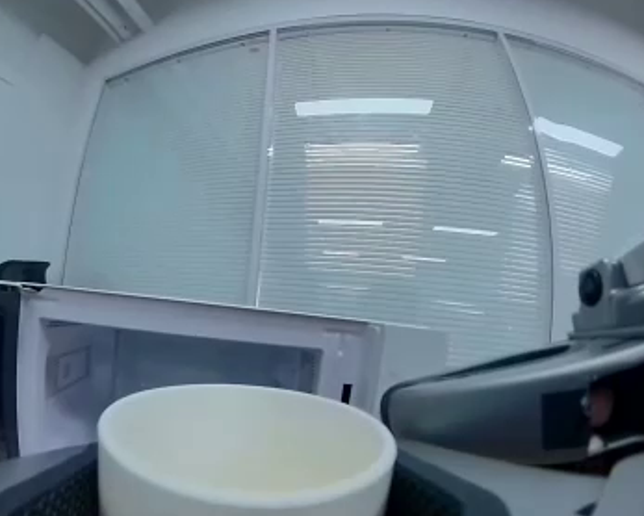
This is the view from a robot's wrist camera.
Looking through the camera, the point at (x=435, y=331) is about 28 cm away.
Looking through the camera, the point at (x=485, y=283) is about 100 cm away.
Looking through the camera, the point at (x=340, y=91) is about 121 cm away.
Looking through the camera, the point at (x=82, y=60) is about 148 cm away.
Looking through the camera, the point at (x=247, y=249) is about 109 cm away.
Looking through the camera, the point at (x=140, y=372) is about 42 cm away.
